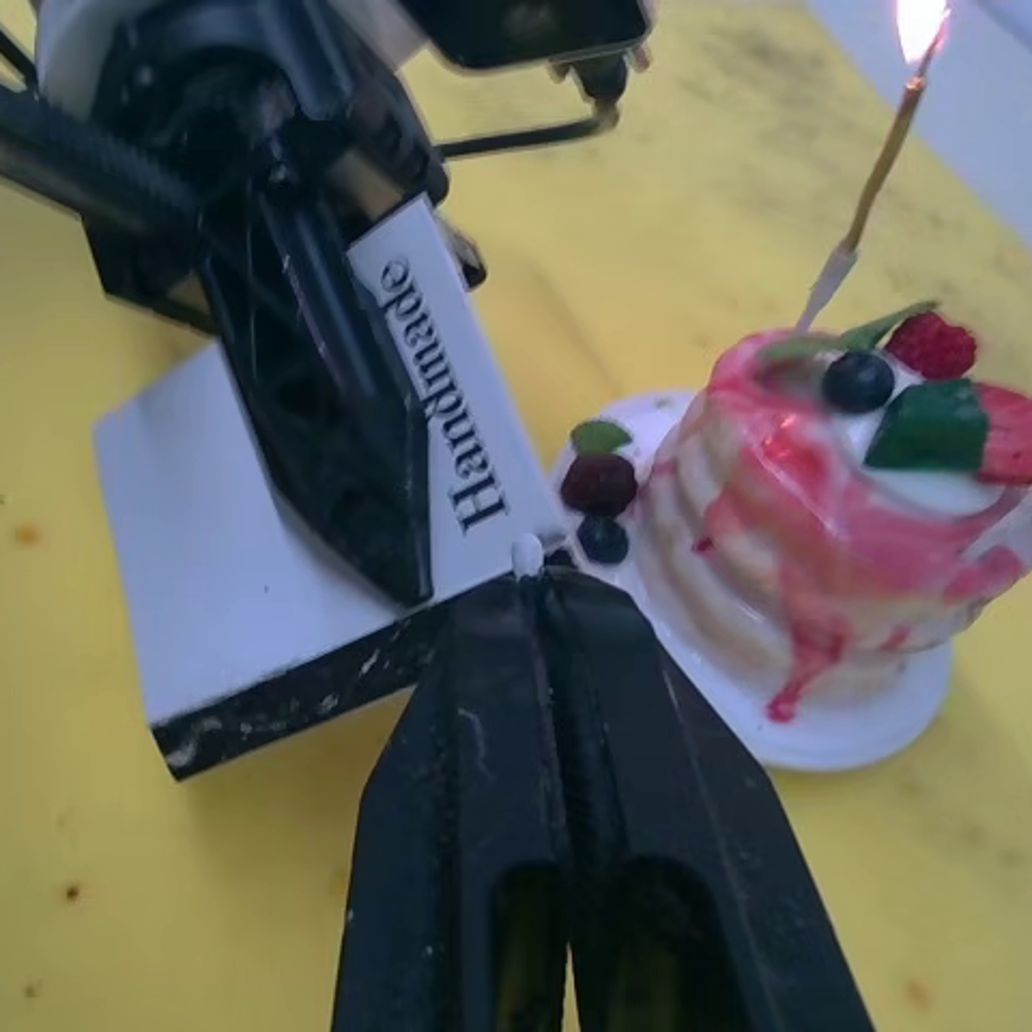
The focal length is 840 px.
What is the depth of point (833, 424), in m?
0.184
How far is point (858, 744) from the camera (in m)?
0.209
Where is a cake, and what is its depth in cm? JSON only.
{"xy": [822, 489], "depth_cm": 17.9}
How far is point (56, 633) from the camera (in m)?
0.183
